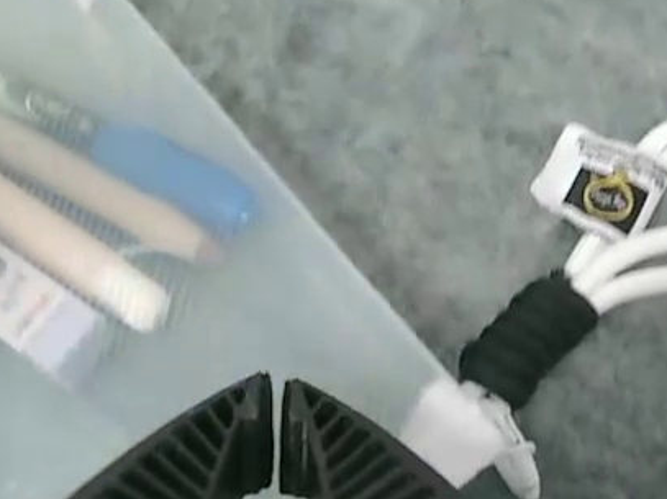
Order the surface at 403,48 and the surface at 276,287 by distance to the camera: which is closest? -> the surface at 276,287
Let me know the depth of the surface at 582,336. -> The camera is 0.169 meters from the surface at 582,336.
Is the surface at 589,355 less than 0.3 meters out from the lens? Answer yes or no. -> Yes
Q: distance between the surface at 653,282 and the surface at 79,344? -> Estimated: 0.130 meters.
